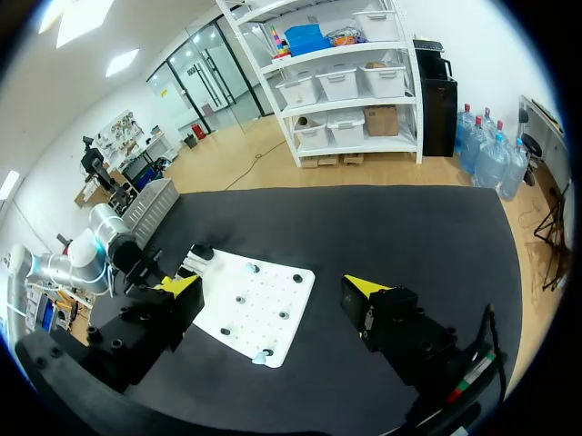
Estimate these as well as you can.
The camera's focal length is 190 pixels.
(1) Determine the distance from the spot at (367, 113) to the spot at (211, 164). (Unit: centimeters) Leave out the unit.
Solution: 230
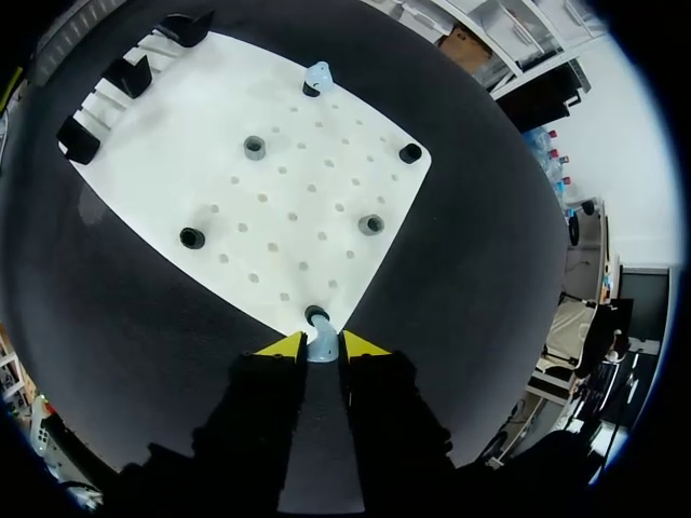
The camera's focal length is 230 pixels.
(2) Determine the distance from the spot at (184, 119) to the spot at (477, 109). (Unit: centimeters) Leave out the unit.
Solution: 28
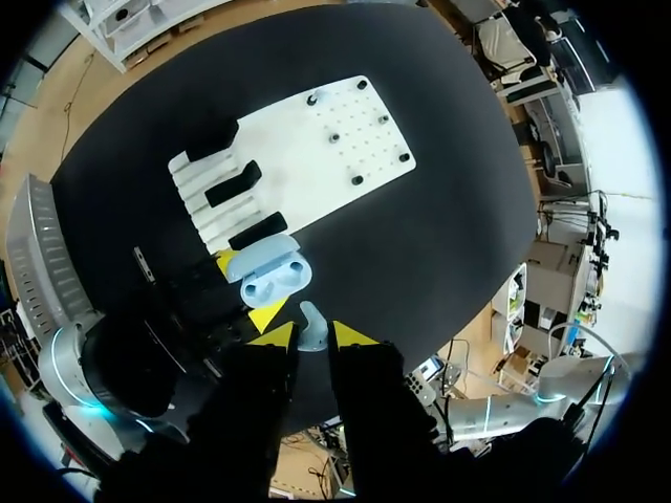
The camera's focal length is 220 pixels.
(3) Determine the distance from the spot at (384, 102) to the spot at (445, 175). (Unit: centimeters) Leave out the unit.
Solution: 15
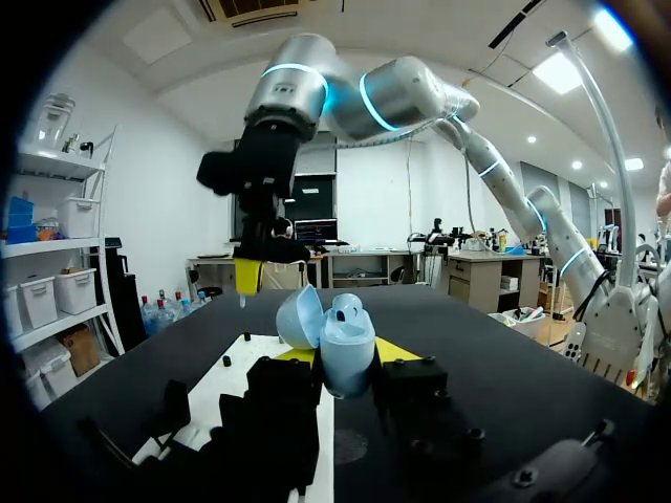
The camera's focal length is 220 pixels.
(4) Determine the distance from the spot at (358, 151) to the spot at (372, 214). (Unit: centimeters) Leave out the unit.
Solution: 93
